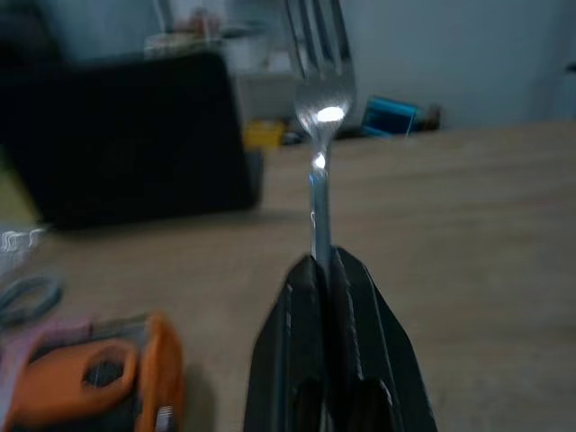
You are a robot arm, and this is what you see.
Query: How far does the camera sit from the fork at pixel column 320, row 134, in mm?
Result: 125
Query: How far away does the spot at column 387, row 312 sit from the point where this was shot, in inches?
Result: 3.1
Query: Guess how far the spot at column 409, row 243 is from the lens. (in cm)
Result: 35.6
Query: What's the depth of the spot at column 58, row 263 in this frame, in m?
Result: 0.390
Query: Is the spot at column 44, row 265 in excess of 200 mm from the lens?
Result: yes
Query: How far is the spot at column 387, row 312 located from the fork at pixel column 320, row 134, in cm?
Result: 6.7
